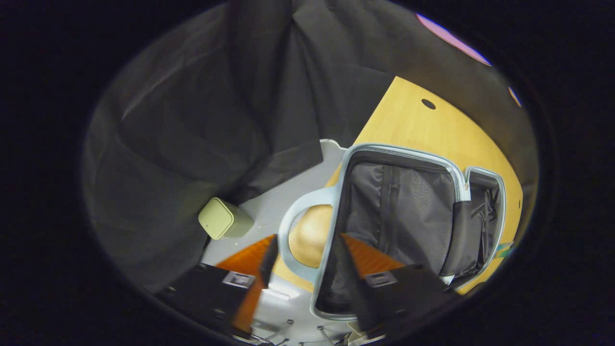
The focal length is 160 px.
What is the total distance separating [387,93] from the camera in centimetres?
34.5

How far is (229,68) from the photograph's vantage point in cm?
28.1

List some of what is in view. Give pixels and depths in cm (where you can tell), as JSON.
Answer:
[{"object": "pale handle", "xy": [293, 230]}, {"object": "wooden table", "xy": [413, 120], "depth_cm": 29.7}, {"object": "suitcase", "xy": [408, 211], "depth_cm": 18.0}]

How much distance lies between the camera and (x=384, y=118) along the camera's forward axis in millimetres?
304

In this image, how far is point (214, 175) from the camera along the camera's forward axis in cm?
51.9

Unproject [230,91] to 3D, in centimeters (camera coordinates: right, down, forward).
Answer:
(-22.8, -28.5, 35.0)

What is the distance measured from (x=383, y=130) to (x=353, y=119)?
0.568 m

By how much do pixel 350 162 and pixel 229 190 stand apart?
70.6 cm

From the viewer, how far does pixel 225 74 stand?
11.28 inches

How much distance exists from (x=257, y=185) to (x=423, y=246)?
84.4 centimetres

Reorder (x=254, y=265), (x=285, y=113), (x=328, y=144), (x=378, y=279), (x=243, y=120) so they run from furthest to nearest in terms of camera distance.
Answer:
(x=328, y=144) > (x=285, y=113) > (x=243, y=120) > (x=254, y=265) > (x=378, y=279)

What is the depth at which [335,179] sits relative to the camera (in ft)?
0.794

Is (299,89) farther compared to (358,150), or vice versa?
(299,89)

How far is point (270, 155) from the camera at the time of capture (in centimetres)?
77.6

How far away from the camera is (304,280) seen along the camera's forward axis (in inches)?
7.19

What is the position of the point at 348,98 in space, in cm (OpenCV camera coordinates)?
(20.2, -43.8, 66.1)

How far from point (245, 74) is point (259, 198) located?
2.582 ft

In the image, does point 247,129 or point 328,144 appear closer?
point 247,129
